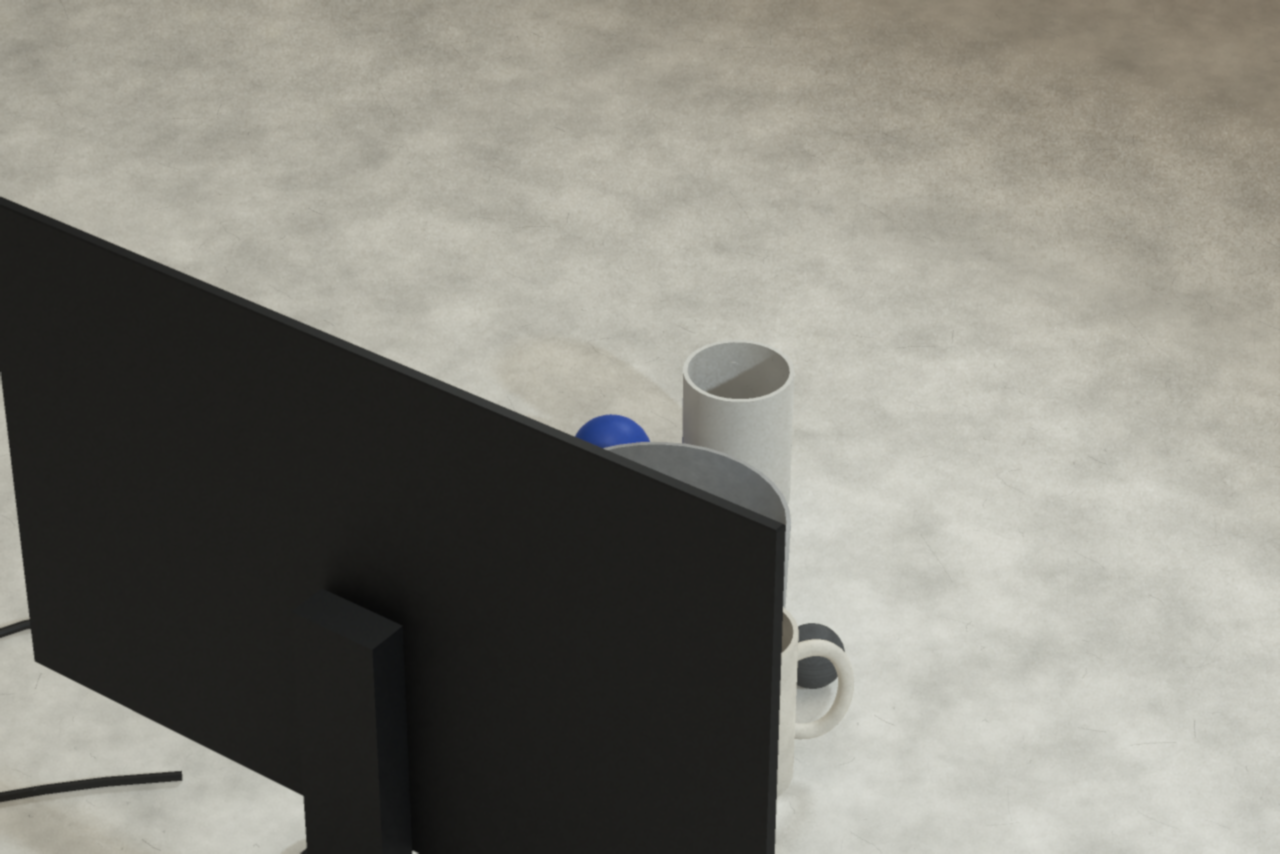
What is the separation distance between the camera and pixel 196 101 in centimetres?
289.2

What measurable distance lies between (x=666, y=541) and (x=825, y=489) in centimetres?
74.1

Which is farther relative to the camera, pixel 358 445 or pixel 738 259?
pixel 738 259

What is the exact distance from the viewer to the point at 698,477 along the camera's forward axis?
2341 mm

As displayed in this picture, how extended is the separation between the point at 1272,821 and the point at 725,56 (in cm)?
100.5

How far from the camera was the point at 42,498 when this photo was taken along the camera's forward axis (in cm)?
201.8

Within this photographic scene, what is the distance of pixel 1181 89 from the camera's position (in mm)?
2915

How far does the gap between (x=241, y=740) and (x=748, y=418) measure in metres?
0.50

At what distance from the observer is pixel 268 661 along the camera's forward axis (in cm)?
196.3

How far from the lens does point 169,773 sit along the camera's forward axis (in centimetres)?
219.7

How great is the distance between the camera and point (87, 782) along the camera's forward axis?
2.19 meters

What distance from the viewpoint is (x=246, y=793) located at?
219.1cm

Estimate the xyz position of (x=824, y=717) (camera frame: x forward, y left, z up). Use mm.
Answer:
(2198, -113, -178)

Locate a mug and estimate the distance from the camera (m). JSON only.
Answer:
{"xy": [742, 405], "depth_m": 2.362}

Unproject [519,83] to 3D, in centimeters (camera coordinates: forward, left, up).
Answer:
(291.9, 9.8, 28.0)

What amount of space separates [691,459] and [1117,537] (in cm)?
30.3

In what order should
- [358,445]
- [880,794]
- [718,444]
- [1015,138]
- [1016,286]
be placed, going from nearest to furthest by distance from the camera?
[358,445] < [880,794] < [718,444] < [1016,286] < [1015,138]

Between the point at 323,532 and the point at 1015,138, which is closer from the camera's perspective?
the point at 323,532
